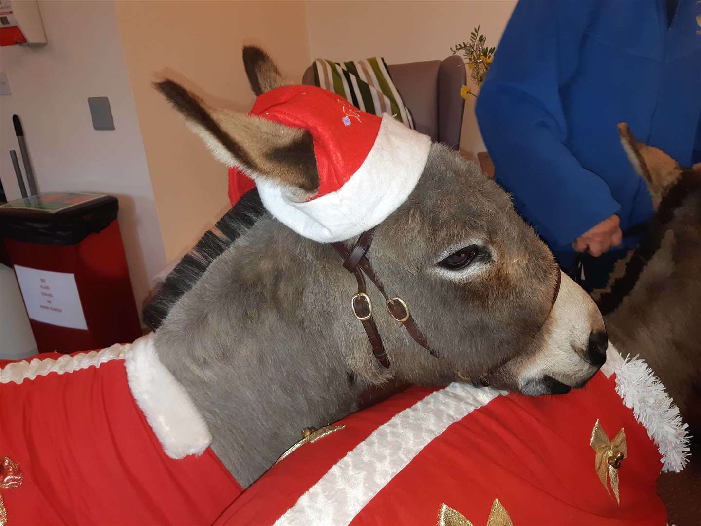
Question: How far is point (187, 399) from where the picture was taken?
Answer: about 86.4 cm

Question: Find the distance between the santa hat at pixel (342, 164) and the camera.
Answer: about 75.1 cm

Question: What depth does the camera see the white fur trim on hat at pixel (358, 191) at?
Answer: about 76.5 cm

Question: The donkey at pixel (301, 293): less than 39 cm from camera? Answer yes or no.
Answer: no

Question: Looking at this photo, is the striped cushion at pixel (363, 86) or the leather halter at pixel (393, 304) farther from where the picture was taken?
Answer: the striped cushion

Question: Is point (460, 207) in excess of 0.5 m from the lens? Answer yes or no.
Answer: yes

